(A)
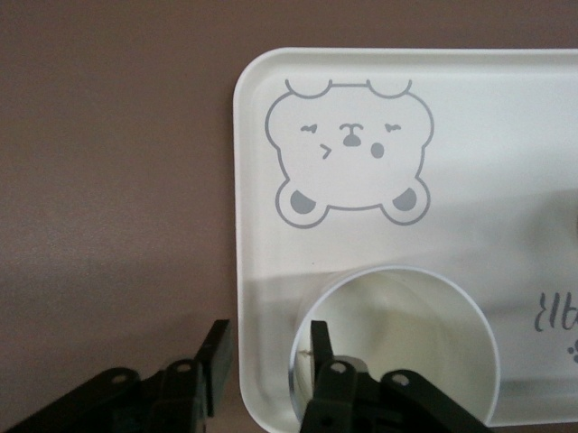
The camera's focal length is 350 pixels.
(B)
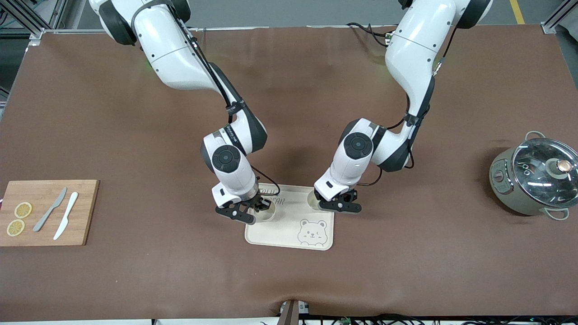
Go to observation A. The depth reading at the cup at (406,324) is 20.5 centimetres.
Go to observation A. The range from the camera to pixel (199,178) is 20.8 centimetres.
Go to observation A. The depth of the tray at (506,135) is 21.8 centimetres.
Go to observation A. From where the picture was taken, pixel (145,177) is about 20.6 centimetres away.
